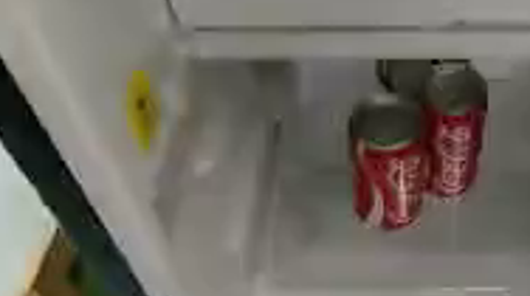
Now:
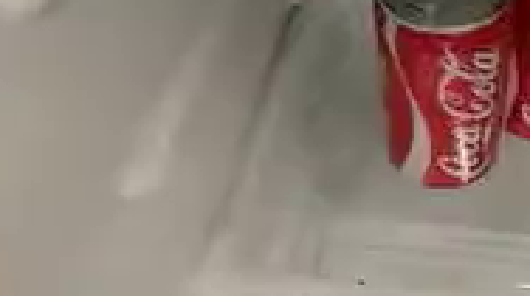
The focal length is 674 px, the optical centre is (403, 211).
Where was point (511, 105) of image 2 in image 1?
[427, 180]
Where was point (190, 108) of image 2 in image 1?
[249, 197]
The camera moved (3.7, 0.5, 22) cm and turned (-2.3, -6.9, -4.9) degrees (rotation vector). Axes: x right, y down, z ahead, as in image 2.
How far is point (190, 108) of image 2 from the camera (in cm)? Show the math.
Match in image 1: (249, 197)
Lens distortion: small
With the camera's turn undone = (249, 197) rotated by (2.3, 6.9, 4.9) degrees = (335, 161)
Parallax in x = 335 − 190 = 145 px
Pixels from centre = 335 − 403 = -68 px
Depth = (focal length × move right − pixels from centre × move ahead) ÷ parallax = (674 × 3.7 − (-68) × 22) ÷ 145 = (2493.8 − (-1496)) ÷ 145 = 3989.8 ÷ 145 = 27.5 cm
